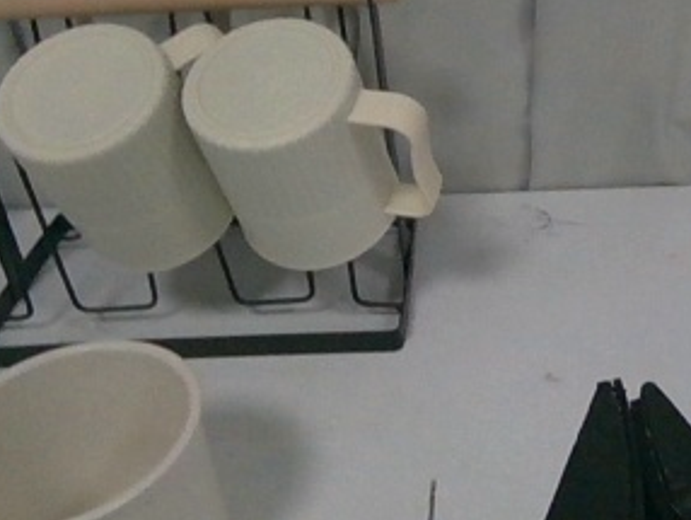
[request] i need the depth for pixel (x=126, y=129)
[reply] 41.1 cm
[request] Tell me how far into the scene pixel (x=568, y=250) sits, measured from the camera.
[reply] 55.5 cm
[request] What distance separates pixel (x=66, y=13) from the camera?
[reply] 47.7 cm
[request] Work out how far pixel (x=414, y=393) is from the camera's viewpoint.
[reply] 47.7 cm
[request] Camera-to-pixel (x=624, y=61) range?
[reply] 52.5 cm
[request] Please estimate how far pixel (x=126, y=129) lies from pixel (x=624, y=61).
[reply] 27.7 cm
